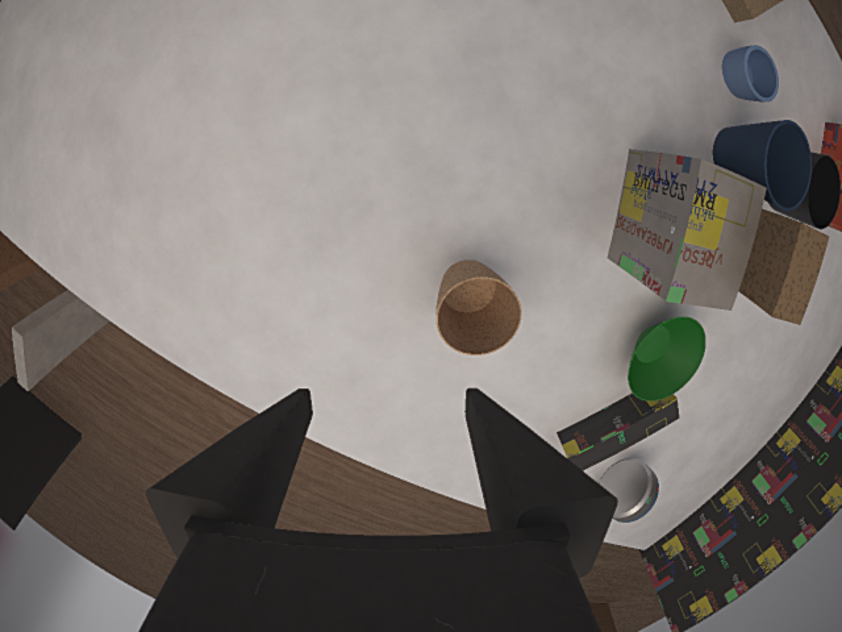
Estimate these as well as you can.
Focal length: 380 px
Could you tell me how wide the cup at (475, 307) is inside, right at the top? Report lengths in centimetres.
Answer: 6.1
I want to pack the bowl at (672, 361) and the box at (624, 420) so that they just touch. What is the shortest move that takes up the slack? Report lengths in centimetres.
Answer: 0.6
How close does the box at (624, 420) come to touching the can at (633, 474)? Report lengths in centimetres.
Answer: 6.6
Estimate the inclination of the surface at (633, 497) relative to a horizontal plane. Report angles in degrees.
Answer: 89
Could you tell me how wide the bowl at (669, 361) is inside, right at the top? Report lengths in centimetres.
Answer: 10.0
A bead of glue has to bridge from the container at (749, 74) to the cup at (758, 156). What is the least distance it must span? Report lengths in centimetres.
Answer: 2.6
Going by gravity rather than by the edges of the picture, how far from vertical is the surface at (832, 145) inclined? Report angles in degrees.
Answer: 0
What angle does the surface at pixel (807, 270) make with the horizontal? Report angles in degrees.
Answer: 11
